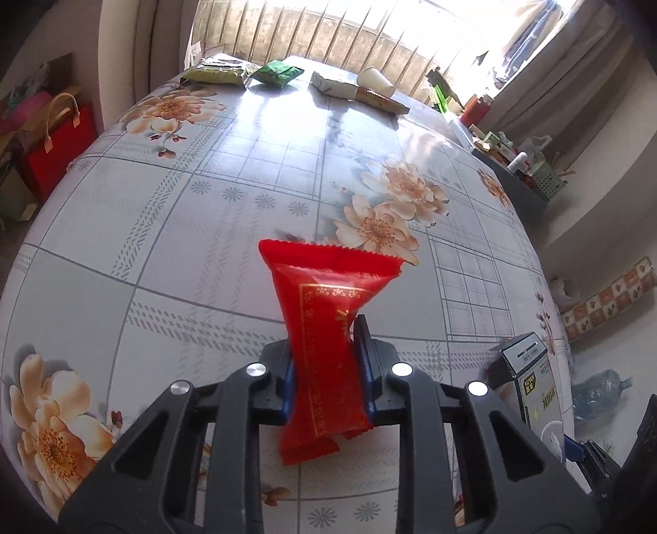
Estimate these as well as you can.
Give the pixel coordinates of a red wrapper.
(x=329, y=329)
